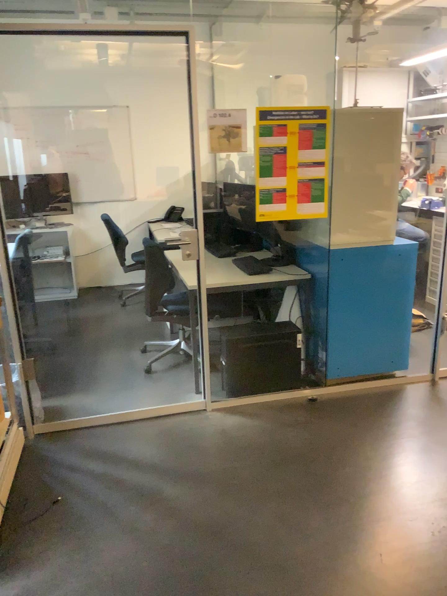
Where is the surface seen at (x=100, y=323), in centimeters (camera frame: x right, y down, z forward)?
(-114, 30, 460)

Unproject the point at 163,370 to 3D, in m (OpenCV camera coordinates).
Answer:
(-0.42, 0.56, 3.53)

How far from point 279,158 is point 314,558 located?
193 centimetres

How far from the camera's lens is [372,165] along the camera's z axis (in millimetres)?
2859

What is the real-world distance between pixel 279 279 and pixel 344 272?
0.41m

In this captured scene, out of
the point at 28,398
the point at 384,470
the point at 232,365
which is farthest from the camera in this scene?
the point at 232,365

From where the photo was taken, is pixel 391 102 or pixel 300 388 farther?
pixel 300 388

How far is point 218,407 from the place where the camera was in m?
3.00

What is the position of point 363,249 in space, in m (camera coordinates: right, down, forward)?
(0.85, -0.26, 2.99)

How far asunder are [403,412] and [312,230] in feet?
3.95

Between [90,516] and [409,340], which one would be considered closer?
[90,516]

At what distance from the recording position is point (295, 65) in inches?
102

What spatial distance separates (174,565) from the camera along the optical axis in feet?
6.11

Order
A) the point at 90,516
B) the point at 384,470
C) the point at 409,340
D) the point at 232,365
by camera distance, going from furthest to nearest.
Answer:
the point at 409,340 > the point at 232,365 > the point at 384,470 > the point at 90,516

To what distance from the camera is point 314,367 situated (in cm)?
320

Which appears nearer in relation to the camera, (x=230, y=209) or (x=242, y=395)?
(x=230, y=209)

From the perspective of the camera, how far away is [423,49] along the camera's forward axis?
2715 mm

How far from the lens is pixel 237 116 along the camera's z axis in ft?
8.46

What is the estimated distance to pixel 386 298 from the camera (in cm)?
312

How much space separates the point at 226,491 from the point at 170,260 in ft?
4.96

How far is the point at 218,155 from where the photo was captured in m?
2.64

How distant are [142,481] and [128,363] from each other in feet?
4.70

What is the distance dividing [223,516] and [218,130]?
1.87m
